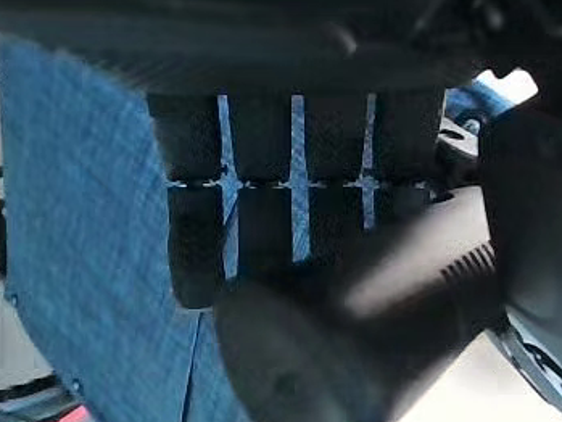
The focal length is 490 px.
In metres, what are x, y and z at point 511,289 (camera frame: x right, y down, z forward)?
(0.042, 0.014, 0.085)

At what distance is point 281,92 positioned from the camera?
0.277 ft

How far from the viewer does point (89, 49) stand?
6.4 centimetres

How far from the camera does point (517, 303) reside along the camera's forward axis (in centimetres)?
8.6

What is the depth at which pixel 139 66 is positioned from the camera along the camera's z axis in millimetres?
70

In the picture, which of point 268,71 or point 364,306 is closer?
point 268,71

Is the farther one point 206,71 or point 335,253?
point 335,253

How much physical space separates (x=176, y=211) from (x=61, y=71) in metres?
0.16

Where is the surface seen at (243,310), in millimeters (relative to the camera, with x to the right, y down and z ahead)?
(-9, 23, 112)

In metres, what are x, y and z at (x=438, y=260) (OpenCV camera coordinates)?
(0.037, 0.011, 0.111)

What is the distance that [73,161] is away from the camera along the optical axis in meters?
0.27

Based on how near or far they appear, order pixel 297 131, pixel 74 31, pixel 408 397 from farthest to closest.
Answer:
pixel 297 131 → pixel 408 397 → pixel 74 31

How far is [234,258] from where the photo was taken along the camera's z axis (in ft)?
0.50

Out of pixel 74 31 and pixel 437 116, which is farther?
pixel 437 116

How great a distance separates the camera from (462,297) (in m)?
0.11

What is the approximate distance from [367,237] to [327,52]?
0.222 ft

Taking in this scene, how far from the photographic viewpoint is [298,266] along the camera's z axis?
114 mm

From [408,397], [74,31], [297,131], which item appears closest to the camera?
[74,31]

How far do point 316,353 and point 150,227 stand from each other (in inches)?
6.15

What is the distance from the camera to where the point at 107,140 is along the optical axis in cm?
24.6

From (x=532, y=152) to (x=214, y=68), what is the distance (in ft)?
0.15
